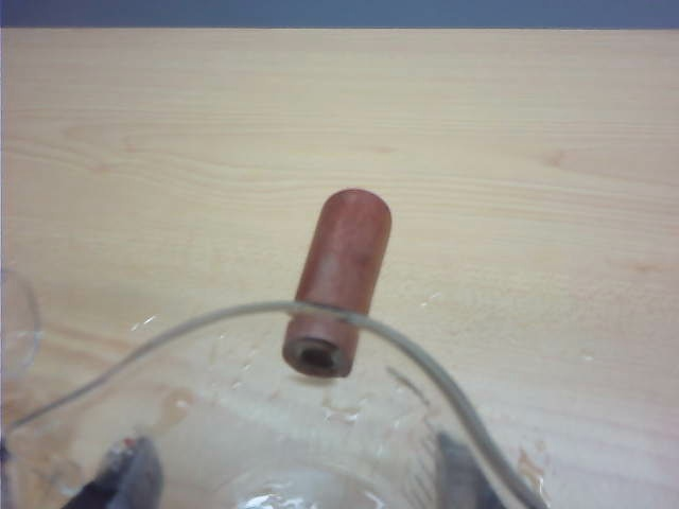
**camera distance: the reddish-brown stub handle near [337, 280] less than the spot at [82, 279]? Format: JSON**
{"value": true}

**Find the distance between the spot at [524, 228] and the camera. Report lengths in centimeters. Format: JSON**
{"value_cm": 22.4}

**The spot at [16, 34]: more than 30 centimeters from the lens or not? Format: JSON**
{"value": true}

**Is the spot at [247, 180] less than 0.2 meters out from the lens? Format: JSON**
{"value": false}

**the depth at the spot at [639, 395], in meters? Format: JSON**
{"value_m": 0.160}

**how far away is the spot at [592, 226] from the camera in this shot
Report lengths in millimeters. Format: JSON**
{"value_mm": 222}

